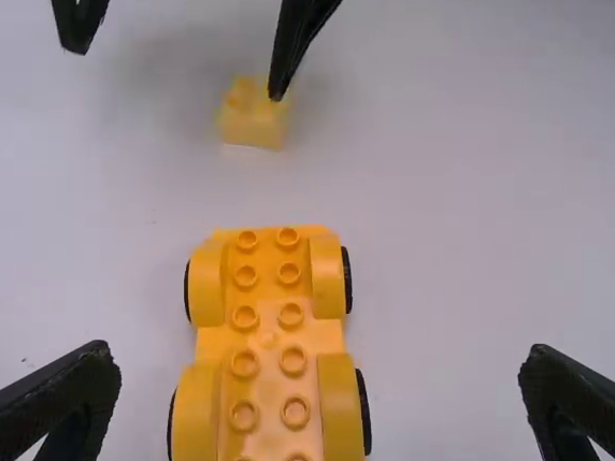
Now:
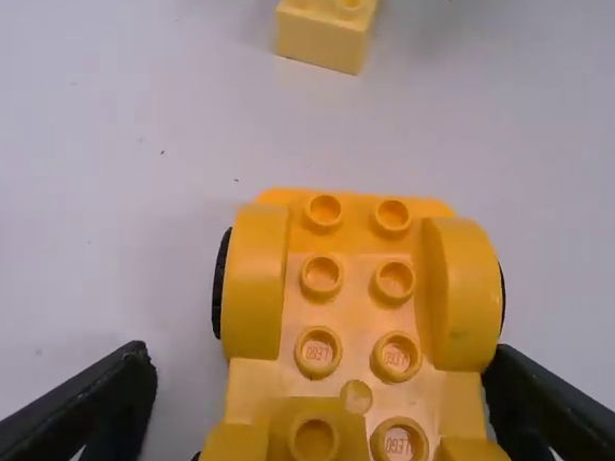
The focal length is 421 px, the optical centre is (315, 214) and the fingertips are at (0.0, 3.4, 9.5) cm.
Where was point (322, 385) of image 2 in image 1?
[248, 335]
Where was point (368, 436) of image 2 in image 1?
[275, 357]
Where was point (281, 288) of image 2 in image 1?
[221, 286]
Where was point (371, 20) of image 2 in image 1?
[281, 118]
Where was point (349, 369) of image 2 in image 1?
[264, 325]
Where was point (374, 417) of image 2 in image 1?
[278, 347]
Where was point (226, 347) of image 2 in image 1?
[194, 324]
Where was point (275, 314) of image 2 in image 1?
[219, 301]
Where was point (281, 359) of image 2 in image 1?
[225, 325]
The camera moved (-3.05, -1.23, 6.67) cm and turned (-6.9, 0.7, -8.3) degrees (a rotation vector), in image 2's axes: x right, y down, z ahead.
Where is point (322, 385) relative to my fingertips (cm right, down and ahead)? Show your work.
In image 1: (248, 335)
Lens distortion: small
With the camera's turn undone = (248, 335) rotated by (6.9, -0.7, 8.3) degrees = (232, 271)
Shift in y = 271 - 385 = -114 px
Pixels from centre = 271 - 214 = 57 px
Depth = (focal length * move down - pixels from centre * move ahead) / shift = (421 * (-1.23) - 57 * 6.67) / (-114) = (-517.83 - 380.19) / (-114) = -898.02 / (-114) = 7.9 cm
Right of the camera = (x - centre x) * depth / focal length = (322 - 315) * 7.9 / 421 = 0.1 cm
Down from the camera = (y - centre y) * depth / focal length = (385 - 214) * 7.9 / 421 = 3.2 cm
Offset = (right, down, depth) - fingertips = (0.1, 3.2, 7.9) - (0.0, 3.4, 9.5) = (0.1, -0.2, -1.6) cm
If I closed now, would that point be between the fingertips? yes
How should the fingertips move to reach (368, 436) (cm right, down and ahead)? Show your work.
In image 1: (275, 357)
Lens distortion: small
With the camera's turn undone = (275, 357) rotated by (6.9, -0.7, 8.3) degrees = (255, 295)
Shift in y = 295 - 436 = -141 px
Pixels from centre = 295 - 214 = 81 px
Depth = (focal length * move down - pixels from centre * move ahead) / shift = (421 * (-1.23) - 81 * 6.67) / (-141) = (-517.83 - 540.27) / (-141) = -1058.1 / (-141) = 7.5 cm
Right of the camera = (x - centre x) * depth / focal length = (368 - 315) * 7.5 / 421 = 0.9 cm
Down from the camera = (y - centre y) * depth / focal length = (436 - 214) * 7.5 / 421 = 4.0 cm
Offset = (right, down, depth) - fingertips = (0.9, 4.0, 7.5) - (0.0, 3.4, 9.5) = (0.9, 0.6, -2.0) cm
If I closed now, would that point be between the fingertips? yes
